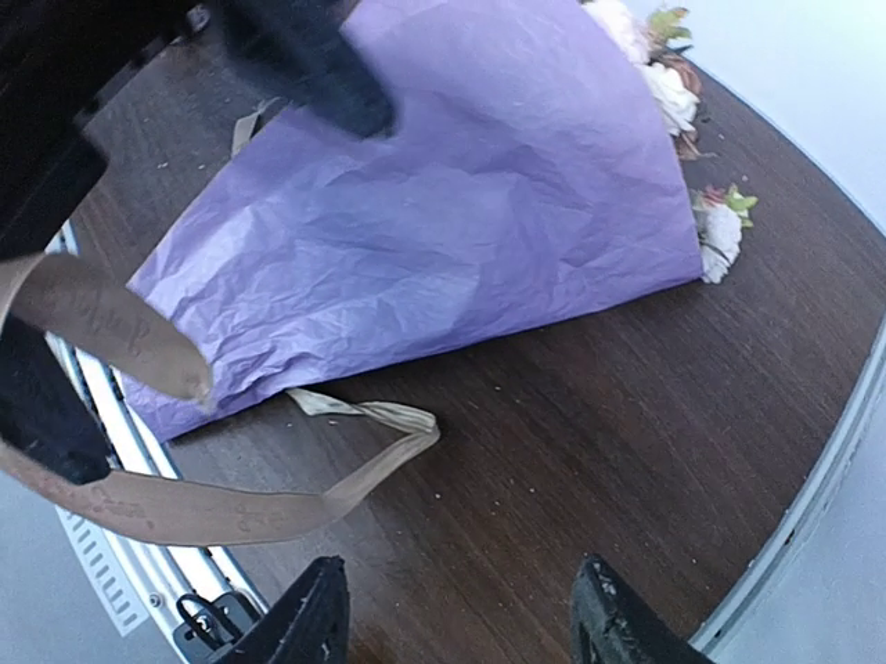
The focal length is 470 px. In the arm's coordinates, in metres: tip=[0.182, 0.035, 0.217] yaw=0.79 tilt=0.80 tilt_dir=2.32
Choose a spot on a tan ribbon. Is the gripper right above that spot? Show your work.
Tan ribbon: at (53, 291)
Where the gripper would land: (443, 534)
Error right in the picture ≈ -0.118 m
Error up in the picture ≈ 0.067 m
Picture right, in the arm's axes = (cos(yaw), sin(yaw)) = (cos(0.79), sin(0.79)) = (0.704, 0.710)
Picture up, in the arm's axes = (-sin(yaw), cos(yaw)) = (-0.710, 0.704)
Move = error right × picture right + error up × picture up = -0.118 × (0.704, 0.710) + 0.067 × (-0.710, 0.704) = (-0.131, -0.037) m
Goal = tip + move = (0.182, 0.035) + (-0.131, -0.037) = (0.051, -0.002) m
Distance to move = √((-0.131)² + (-0.037)²) = 0.136 m
Lined up (within 0.02 m)? 0.136 ≥ 0.02, so no
